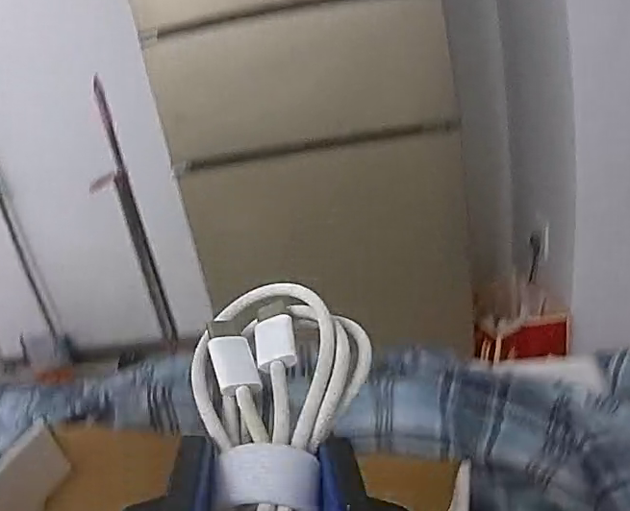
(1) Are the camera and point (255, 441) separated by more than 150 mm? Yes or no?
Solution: no
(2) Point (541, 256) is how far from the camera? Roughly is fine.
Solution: 142 cm from the camera.
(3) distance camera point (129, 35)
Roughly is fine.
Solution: I'd say 140 cm.
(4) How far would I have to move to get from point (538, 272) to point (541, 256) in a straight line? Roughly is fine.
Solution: Approximately 6 cm.
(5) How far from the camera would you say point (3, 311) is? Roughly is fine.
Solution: Point (3, 311) sits about 175 cm away.
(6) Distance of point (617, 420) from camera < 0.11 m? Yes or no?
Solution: no
